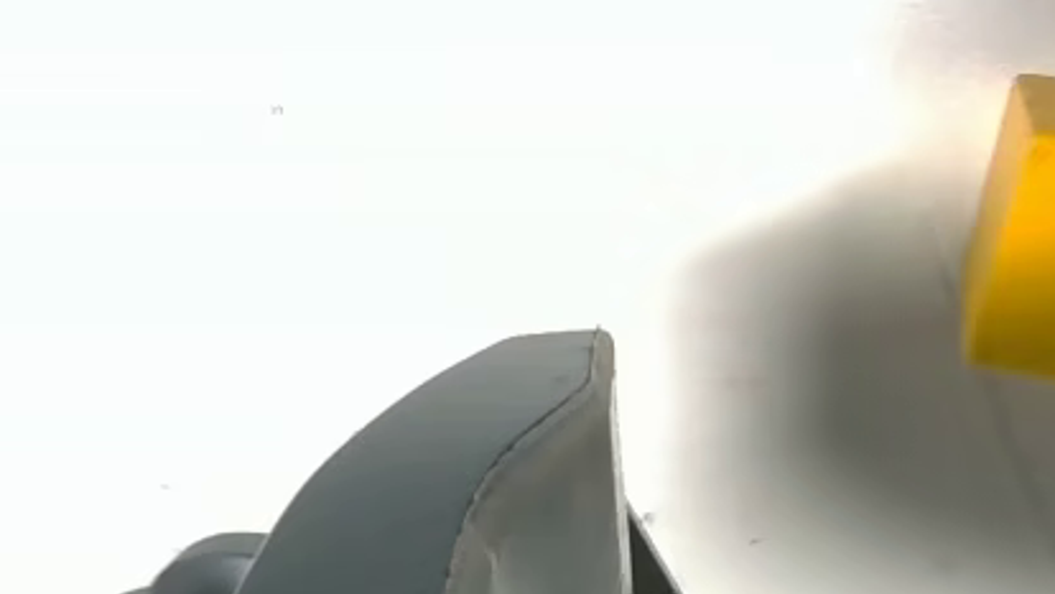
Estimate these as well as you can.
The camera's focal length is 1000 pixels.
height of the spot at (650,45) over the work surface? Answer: About 0.0 cm.
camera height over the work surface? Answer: About 19.8 cm.
